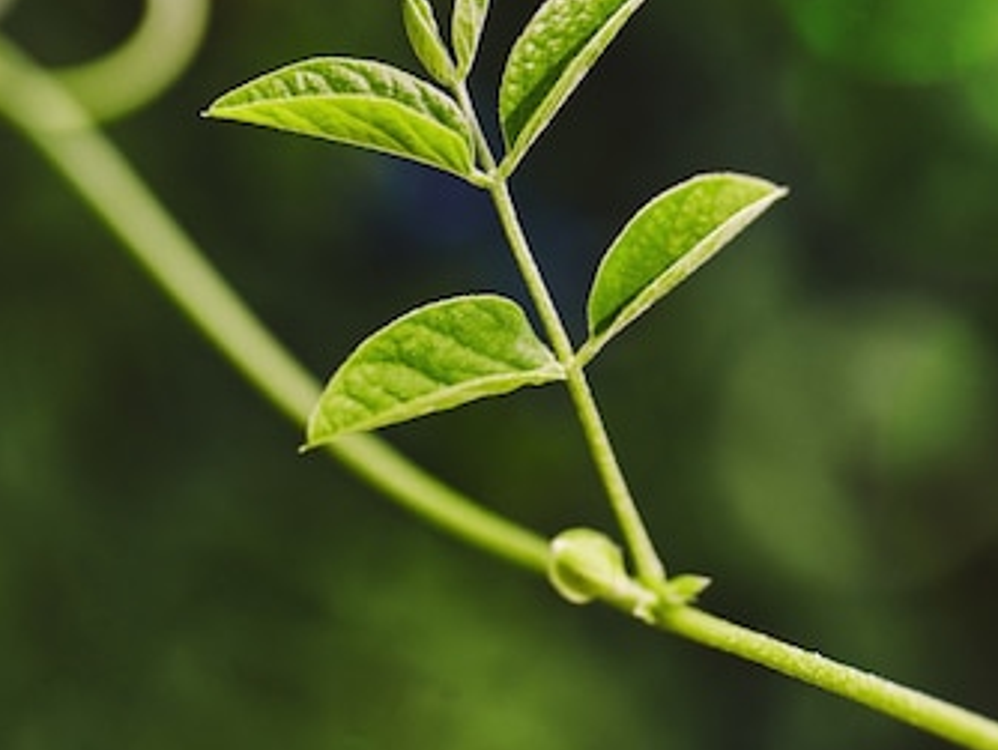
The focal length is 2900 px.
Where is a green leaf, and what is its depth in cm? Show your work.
Position in the image: (357, 109)
Opposite edges: (225, 94), (467, 129)
Size in pixels = √((467 − 225)² + (129 − 94)²) = 245 px
Actual size ≈ 1.9 cm
Distance from the camera = focal length × actual size / size in pixels = 2900 × 1.9 / 245 = 22.5 cm
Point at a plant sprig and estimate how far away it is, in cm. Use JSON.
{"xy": [464, 150], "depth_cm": 22.7}
